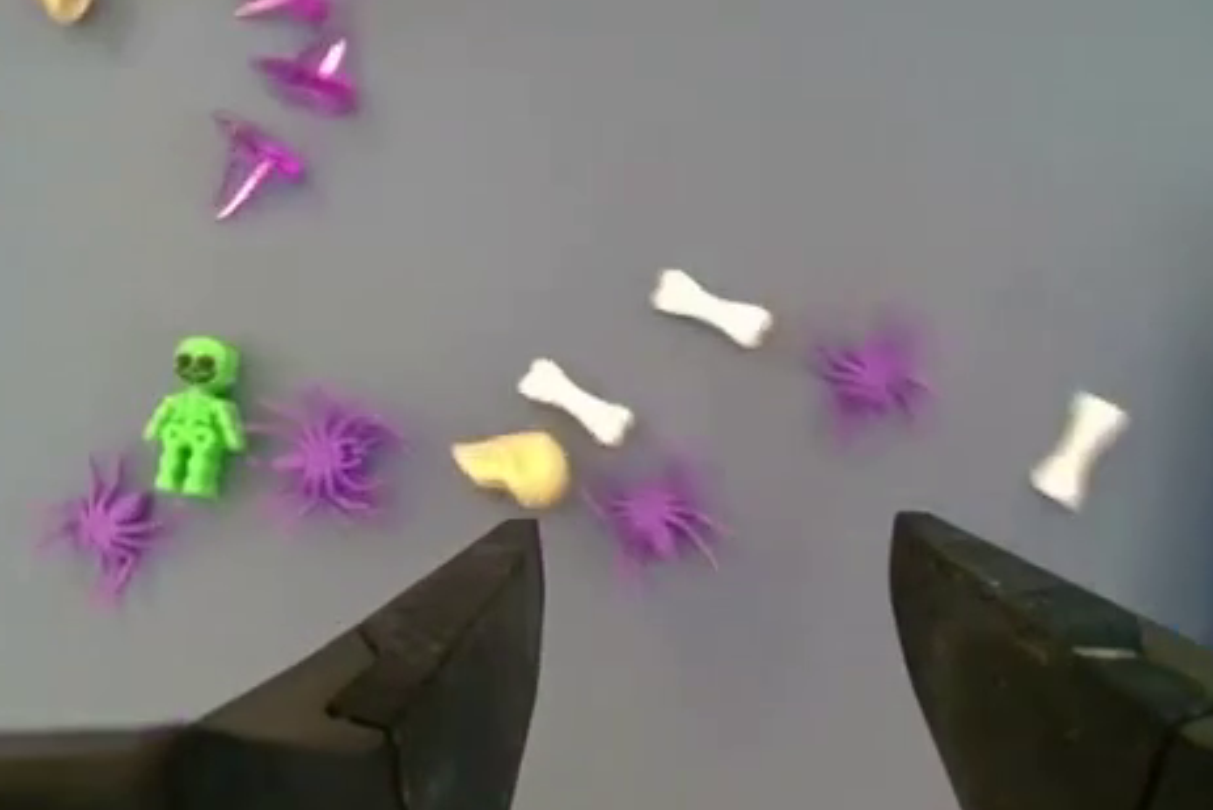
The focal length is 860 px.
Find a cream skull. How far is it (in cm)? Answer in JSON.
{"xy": [509, 467], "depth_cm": 18.1}
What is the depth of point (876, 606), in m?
0.187
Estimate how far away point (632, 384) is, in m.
0.193
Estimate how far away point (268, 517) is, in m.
0.191
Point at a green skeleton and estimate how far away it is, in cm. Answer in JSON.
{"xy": [192, 423], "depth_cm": 18.4}
